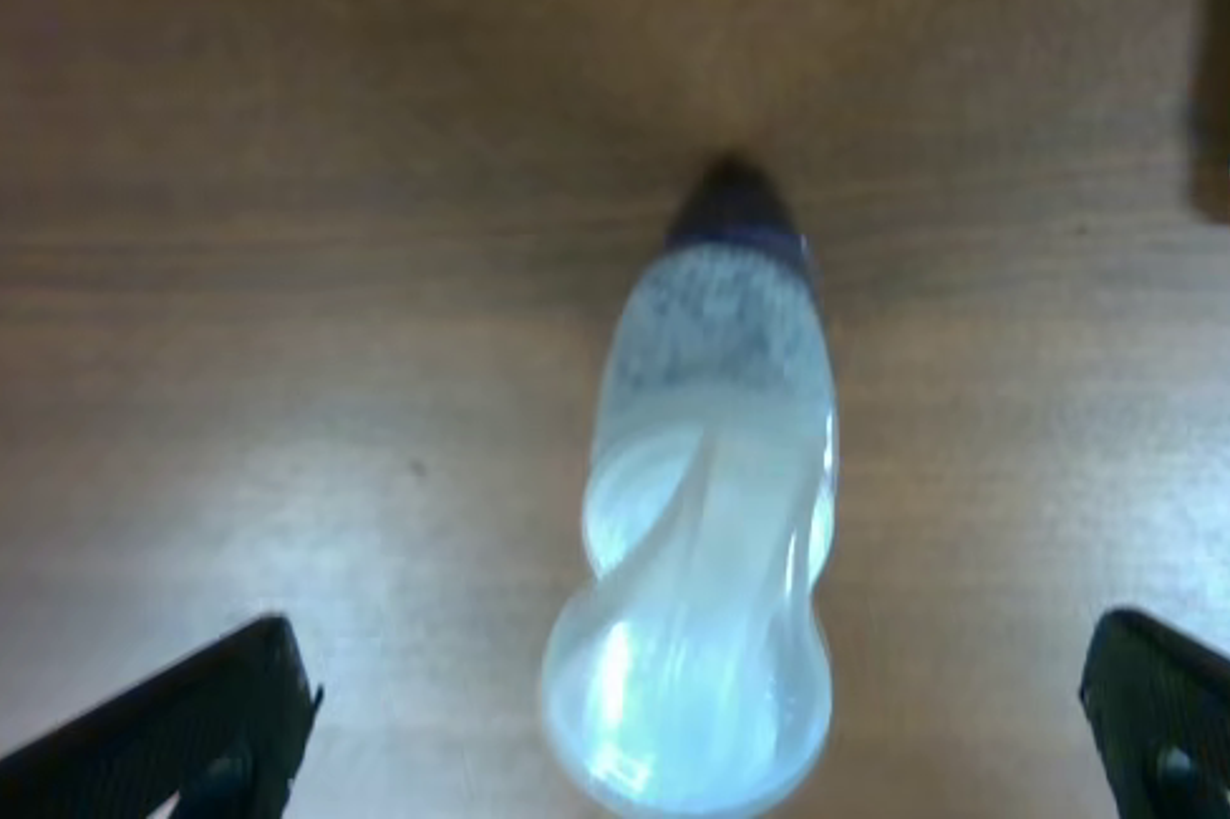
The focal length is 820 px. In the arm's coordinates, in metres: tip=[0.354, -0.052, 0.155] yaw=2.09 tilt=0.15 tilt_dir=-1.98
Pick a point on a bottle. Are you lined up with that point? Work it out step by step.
Bottle: at (684, 666)
Spot straight below the gripper: (700, 638)
Error right in the picture ≈ -0.002 m
Error up in the picture ≈ -0.003 m
Picture right, in the arm's axes = (cos(yaw), sin(yaw)) = (cos(2.09), sin(2.09)) = (-0.496, 0.868)
Picture up, in the arm's axes = (-sin(yaw), cos(yaw)) = (-0.868, -0.496)
Move = error right × picture right + error up × picture up = -0.002 × (-0.496, 0.868) + (-0.003) × (-0.868, -0.496) = (0.004, 0.000) m
New position = tip + move = (0.354, -0.052) + (0.004, 0.000) = (0.358, -0.052) m
Length of the move = √(0.004² + 0.000²) = 0.004 m
Lined up (within 0.02 m)? 0.004 < 0.02, so yes
